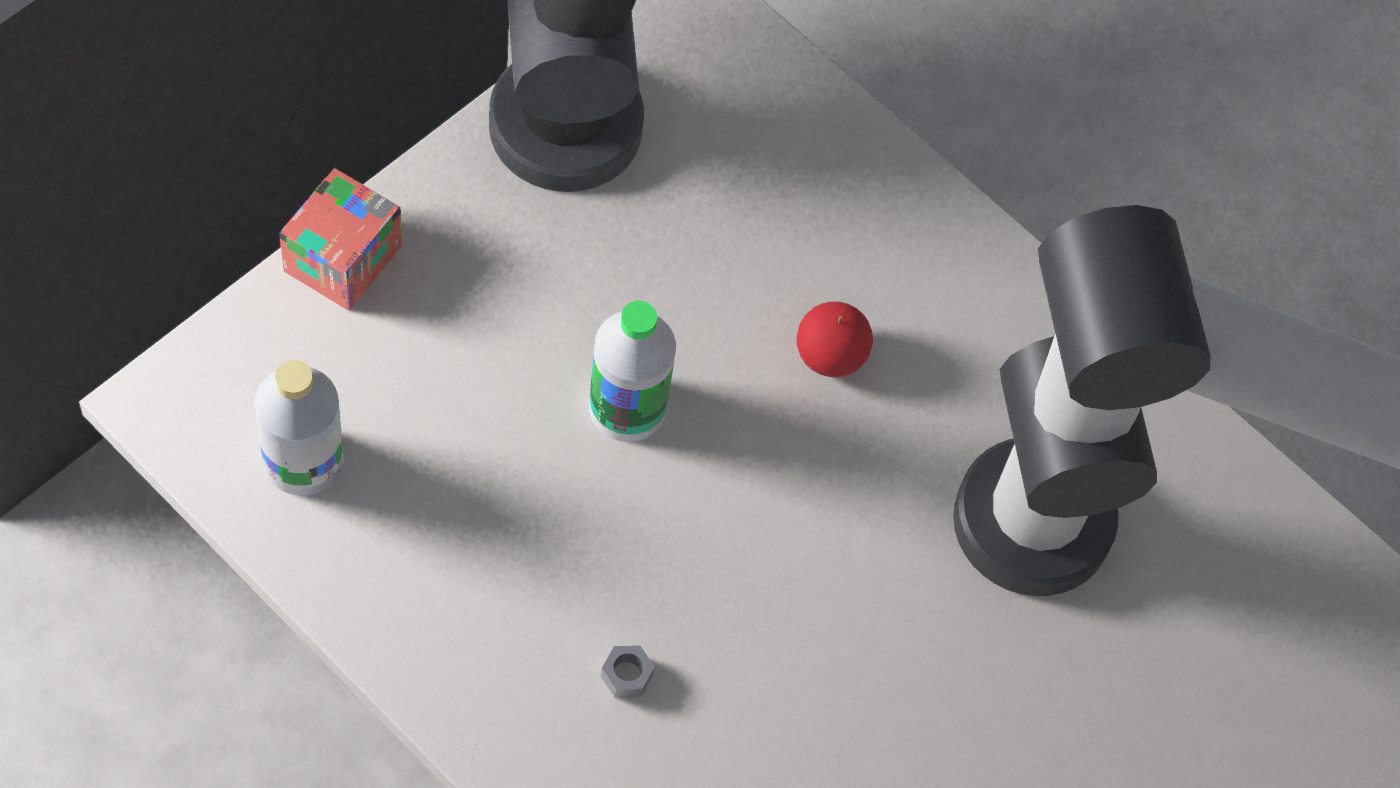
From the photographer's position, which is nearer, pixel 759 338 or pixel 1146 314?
pixel 1146 314

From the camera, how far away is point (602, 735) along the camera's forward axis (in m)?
2.26

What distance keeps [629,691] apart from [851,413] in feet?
1.11

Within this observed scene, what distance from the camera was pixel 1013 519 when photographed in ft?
7.56

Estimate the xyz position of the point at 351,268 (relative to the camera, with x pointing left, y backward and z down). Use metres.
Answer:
(0.304, -2.362, -0.109)

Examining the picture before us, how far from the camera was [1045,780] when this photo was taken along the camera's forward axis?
7.451 ft

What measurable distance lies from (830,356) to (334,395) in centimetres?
43.9

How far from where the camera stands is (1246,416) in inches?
125.73

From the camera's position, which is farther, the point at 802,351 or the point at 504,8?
the point at 504,8

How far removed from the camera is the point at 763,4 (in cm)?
260.5

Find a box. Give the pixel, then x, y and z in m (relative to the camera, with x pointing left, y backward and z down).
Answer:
(341, 239), at (0.314, -2.371, -0.135)

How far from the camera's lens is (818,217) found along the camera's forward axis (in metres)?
2.50

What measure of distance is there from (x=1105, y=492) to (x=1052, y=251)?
258 millimetres

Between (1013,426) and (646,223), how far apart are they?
456 mm

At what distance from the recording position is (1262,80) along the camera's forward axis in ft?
11.20

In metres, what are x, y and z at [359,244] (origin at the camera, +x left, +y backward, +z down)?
(0.298, -2.370, -0.131)

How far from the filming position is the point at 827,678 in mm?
2297

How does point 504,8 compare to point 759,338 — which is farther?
point 504,8
